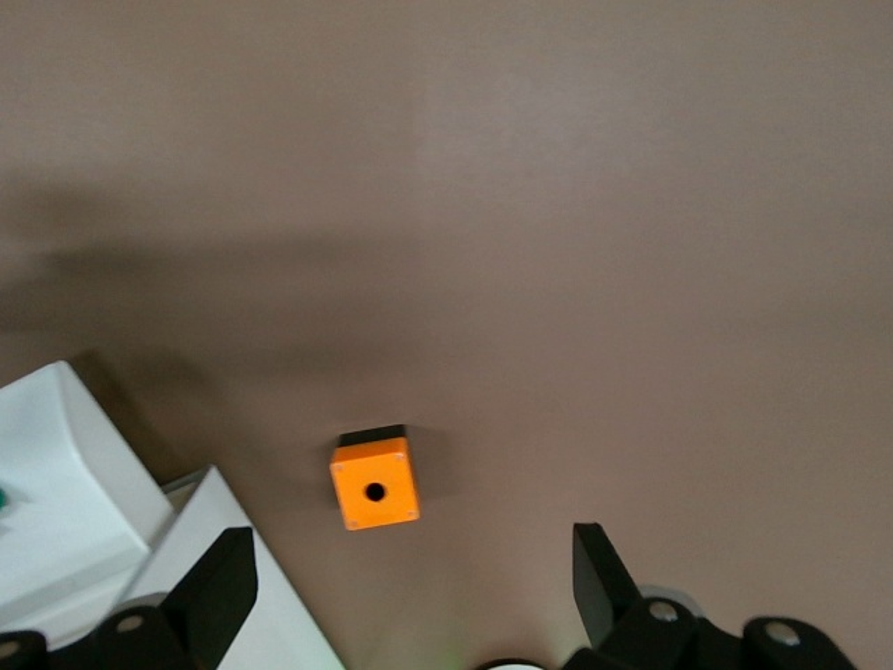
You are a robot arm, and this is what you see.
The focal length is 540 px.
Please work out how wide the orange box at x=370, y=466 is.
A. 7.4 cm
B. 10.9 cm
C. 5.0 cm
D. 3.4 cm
A
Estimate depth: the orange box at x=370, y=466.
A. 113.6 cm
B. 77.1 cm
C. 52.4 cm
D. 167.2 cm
C
